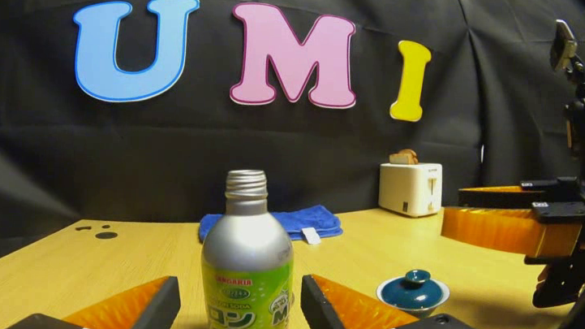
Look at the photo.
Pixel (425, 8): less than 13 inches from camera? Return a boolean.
False
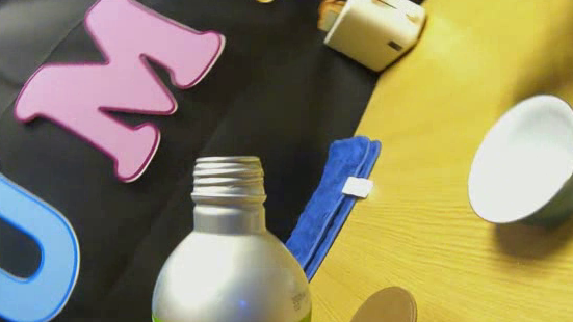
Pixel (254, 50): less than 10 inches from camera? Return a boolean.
False
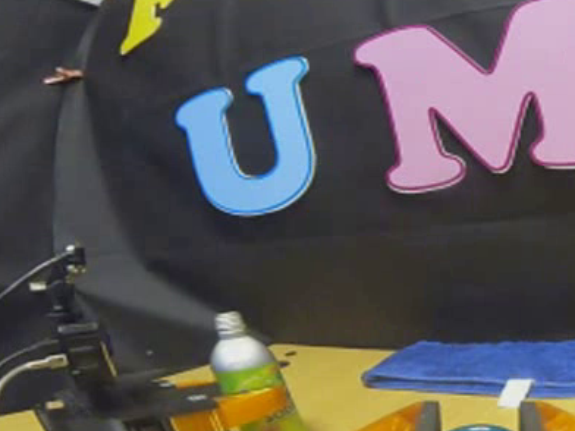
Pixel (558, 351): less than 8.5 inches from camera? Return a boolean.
False
